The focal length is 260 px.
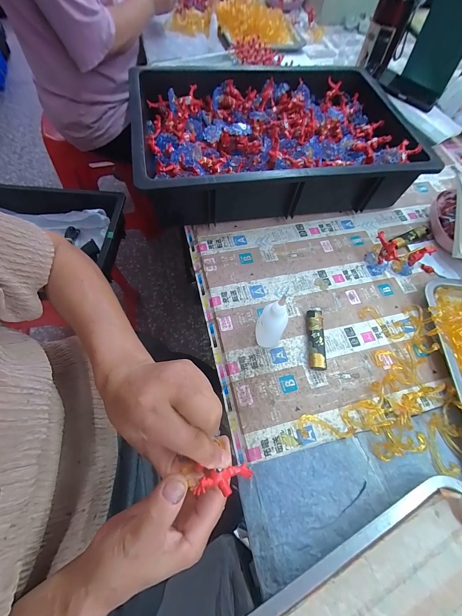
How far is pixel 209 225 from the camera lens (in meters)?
0.416

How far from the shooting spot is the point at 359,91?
49.7cm

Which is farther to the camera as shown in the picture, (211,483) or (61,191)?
(61,191)

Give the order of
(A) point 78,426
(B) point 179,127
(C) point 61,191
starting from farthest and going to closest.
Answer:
(C) point 61,191, (B) point 179,127, (A) point 78,426

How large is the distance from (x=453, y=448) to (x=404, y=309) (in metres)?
0.175

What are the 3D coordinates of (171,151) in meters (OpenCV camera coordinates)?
(-0.096, -0.251, 0.425)

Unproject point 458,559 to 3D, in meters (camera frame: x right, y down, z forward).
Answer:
(0.214, 0.237, 0.248)

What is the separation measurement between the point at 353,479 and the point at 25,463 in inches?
12.28

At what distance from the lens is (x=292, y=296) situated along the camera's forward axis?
1.233ft

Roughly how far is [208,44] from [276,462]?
40.96 inches

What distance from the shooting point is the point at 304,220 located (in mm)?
443

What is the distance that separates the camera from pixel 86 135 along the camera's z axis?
32.93 inches

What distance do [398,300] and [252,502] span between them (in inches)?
12.88

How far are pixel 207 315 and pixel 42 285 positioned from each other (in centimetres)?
19.7

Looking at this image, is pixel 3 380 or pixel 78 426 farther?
pixel 78 426

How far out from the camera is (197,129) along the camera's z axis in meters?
0.465

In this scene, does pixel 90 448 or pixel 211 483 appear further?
pixel 90 448

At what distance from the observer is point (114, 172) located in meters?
1.269

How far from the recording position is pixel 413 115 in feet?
1.695

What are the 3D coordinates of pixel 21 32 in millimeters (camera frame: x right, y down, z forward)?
(-640, -839, 805)

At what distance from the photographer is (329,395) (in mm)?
318

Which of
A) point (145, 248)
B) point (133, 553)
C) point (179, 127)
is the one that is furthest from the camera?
point (145, 248)

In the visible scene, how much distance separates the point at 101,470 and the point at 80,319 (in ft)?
0.668
